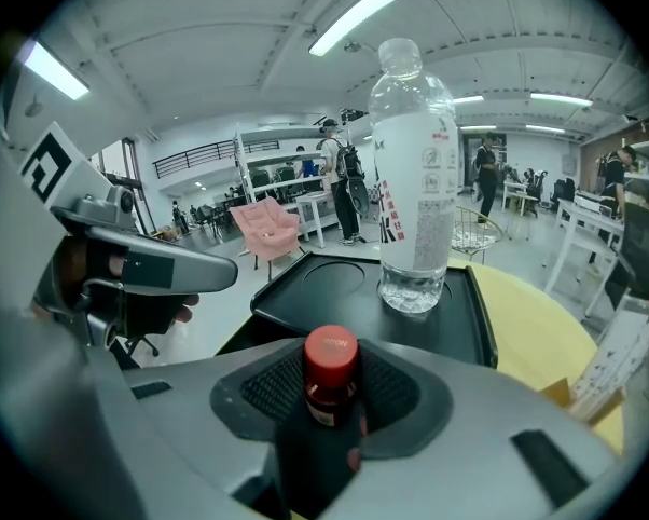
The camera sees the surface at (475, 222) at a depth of 2.31m.
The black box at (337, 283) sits 0.20m from the camera.
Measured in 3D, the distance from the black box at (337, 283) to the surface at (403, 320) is 0.09m.
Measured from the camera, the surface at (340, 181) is 1.97m away.
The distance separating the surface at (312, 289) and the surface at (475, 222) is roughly 3.61m.
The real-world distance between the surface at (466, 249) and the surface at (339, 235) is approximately 2.11m.
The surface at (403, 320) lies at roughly 0.14m from the camera.
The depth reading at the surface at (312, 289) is 0.20m.
